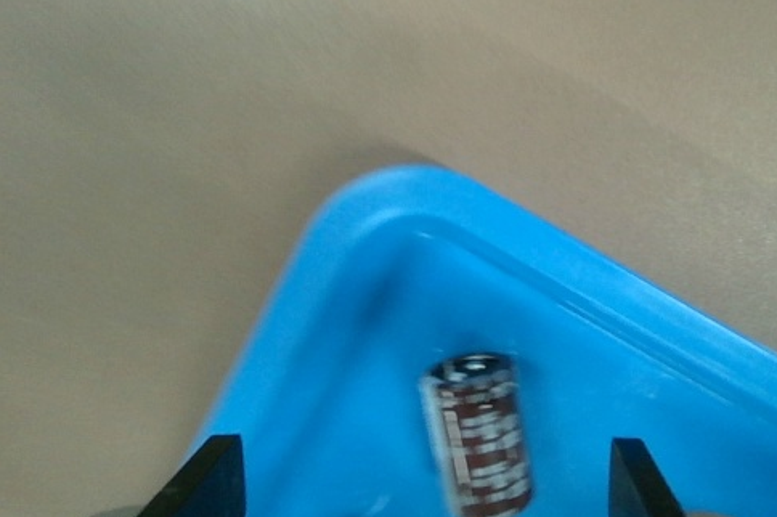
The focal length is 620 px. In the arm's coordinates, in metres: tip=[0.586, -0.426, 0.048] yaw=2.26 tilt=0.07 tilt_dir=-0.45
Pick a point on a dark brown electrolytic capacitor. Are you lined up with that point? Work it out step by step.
Dark brown electrolytic capacitor: pixel (477, 435)
Going straight down, the gripper lands at: (436, 433)
Offset right in the picture ≈ 0.013 m
Offset up in the picture ≈ 0.000 m
Picture right, in the arm's axes = (cos(yaw), sin(yaw)) = (cos(2.26), sin(2.26)) = (-0.636, 0.772)
Picture up, in the arm's axes = (-sin(yaw), cos(yaw)) = (-0.772, -0.636)
Move = offset right * picture right + offset up * picture up = 0.013 * (-0.636, 0.772) + 0.000 * (-0.772, -0.636) = (-0.008, 0.010) m
Target = tip + move = (0.586, -0.426) + (-0.008, 0.010) = (0.578, -0.416) m
Length of the move = sqrt((-0.008)^2 + 0.010^2) = 0.013 m
Lined up (within 0.02 m)? 0.013 < 0.02, so yes
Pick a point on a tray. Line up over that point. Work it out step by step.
Tray: pixel (365, 278)
Going straight down, the gripper lands at: (436, 433)
Offset right in the picture ≈ -0.024 m
Offset up in the picture ≈ 0.045 m
Picture right, in the arm's axes = (cos(yaw), sin(yaw)) = (cos(2.26), sin(2.26)) = (-0.636, 0.772)
Picture up, in the arm's axes = (-sin(yaw), cos(yaw)) = (-0.772, -0.636)
Move = offset right * picture right + offset up * picture up = -0.024 * (-0.636, 0.772) + 0.045 * (-0.772, -0.636) = (-0.019, -0.047) m
Target = tip + move = (0.586, -0.426) + (-0.019, -0.047) = (0.567, -0.473) m
Length of the move = sqrt((-0.019)^2 + (-0.047)^2) = 0.051 m
Already lined up (within 0.02 m)? 0.051 >= 0.02, so no
